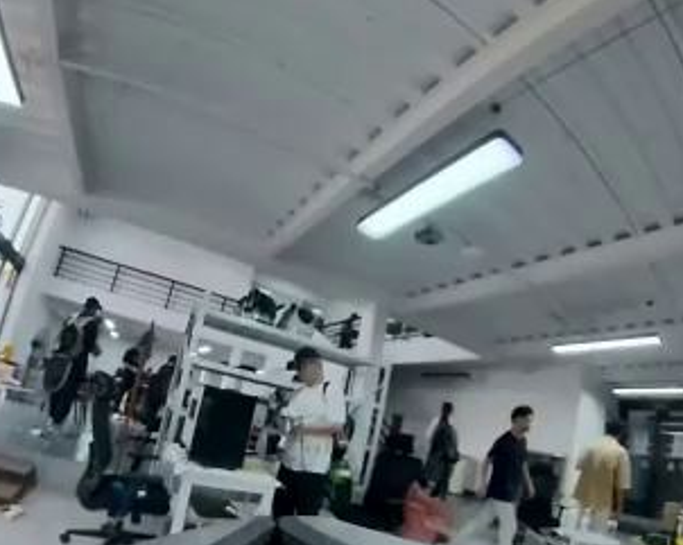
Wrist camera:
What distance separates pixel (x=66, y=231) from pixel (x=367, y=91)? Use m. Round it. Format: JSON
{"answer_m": 5.3}
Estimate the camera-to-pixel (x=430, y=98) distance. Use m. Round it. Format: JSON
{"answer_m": 1.8}
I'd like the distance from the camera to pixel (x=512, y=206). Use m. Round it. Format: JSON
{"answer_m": 2.5}
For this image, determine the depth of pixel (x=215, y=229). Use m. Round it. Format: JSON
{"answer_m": 3.3}
